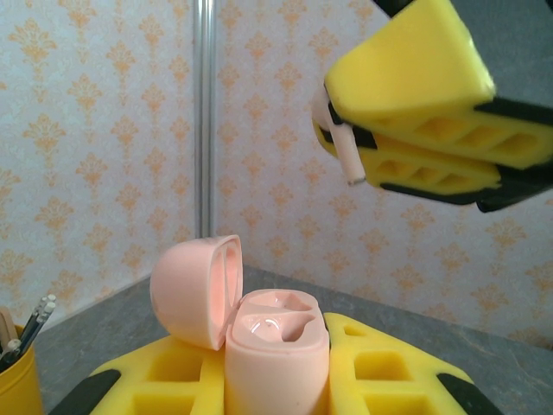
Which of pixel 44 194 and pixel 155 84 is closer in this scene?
pixel 44 194

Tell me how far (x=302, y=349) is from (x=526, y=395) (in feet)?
1.77

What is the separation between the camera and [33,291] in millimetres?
517

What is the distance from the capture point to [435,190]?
125 mm

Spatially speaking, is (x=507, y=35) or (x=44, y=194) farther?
(x=44, y=194)

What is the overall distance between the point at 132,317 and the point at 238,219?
0.34 metres

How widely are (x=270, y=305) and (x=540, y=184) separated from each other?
0.336ft

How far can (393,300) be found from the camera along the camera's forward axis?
0.68 metres

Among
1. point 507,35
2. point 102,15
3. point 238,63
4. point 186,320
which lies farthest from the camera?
point 238,63

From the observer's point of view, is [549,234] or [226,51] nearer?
[549,234]

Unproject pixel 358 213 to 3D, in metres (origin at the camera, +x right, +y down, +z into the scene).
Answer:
(0.172, 0.011, 0.680)

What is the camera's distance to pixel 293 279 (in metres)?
0.70

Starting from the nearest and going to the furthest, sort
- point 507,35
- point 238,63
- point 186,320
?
point 186,320 < point 507,35 < point 238,63

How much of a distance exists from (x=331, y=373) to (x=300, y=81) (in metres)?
0.68

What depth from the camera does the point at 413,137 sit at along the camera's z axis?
0.10 m

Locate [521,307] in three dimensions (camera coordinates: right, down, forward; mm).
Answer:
(430, 171, 581)

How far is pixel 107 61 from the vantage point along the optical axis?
22.19 inches

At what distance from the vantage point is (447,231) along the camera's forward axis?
0.61 meters

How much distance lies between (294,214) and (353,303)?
8.92 inches

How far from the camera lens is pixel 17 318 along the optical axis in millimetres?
501

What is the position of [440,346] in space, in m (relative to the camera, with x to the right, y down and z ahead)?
(0.259, 0.212, 0.519)

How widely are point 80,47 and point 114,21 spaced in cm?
8.3

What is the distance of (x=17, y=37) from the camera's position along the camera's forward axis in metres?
0.45
